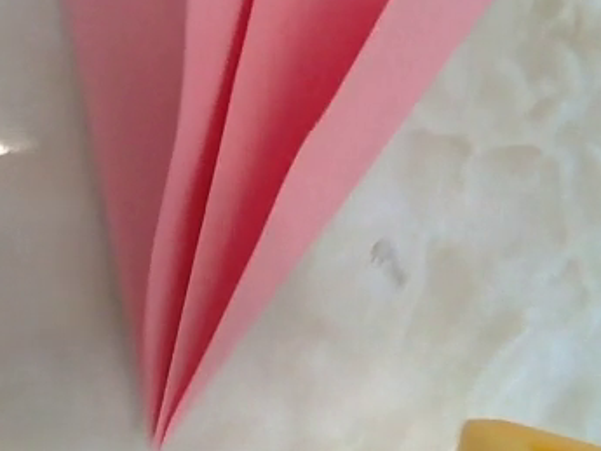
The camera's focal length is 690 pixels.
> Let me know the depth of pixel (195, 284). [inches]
4.6 inches, roughly.
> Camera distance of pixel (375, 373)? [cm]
Looks like 15.5 centimetres.
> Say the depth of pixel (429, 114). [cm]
Its depth is about 14.3 centimetres.
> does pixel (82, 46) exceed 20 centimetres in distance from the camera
No.
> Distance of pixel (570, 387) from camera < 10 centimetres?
No.
